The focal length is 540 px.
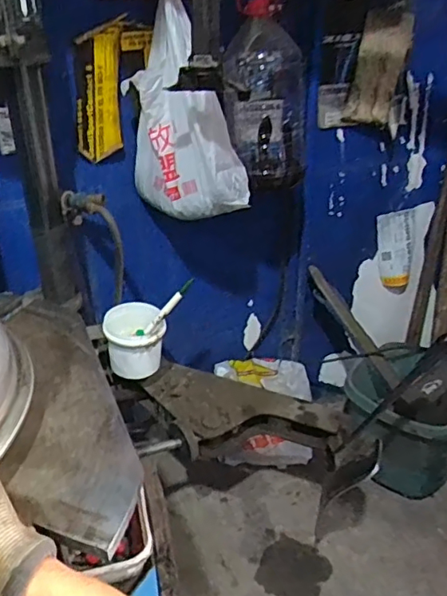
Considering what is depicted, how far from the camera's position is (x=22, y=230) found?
112.6 cm

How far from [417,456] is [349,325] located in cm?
33.1

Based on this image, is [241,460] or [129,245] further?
[241,460]

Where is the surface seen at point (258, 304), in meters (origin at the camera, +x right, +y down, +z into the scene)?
(0.087, 0.016, 1.366)

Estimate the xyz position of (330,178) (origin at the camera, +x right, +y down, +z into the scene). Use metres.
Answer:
(0.247, -0.279, 1.260)

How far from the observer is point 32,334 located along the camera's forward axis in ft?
2.178

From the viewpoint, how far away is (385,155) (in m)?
1.240

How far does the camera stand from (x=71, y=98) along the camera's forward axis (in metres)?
1.025

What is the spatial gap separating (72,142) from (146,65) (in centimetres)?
21.3

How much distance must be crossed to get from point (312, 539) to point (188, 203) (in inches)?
30.01

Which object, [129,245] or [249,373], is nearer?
[129,245]

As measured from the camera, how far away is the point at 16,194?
1.098 meters

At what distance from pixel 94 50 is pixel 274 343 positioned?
824mm

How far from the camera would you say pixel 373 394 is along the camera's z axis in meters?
1.349

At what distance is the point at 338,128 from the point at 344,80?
0.335ft

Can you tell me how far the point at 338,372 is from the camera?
1.496 metres

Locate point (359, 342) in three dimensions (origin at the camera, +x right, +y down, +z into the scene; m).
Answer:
(0.338, 0.111, 1.367)

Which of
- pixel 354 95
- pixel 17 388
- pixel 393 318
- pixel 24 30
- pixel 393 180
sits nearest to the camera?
pixel 17 388

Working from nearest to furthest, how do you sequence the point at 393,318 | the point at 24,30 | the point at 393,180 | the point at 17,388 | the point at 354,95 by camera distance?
the point at 17,388
the point at 24,30
the point at 354,95
the point at 393,180
the point at 393,318

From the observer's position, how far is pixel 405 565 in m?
1.143

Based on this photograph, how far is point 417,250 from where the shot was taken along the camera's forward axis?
1403 mm

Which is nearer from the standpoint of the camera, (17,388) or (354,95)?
(17,388)

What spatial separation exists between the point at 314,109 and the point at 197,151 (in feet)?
1.044
